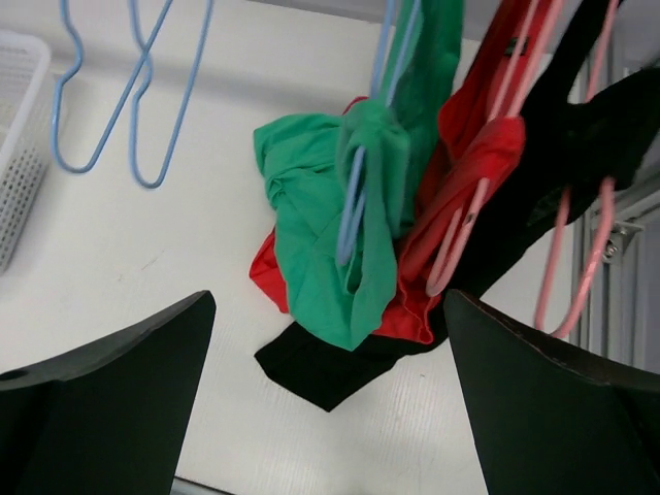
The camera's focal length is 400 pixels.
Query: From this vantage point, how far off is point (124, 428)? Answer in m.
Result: roughly 0.087 meters
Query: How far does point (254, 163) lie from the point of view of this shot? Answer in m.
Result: roughly 0.581 meters
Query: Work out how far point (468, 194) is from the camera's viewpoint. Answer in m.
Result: roughly 0.202 meters
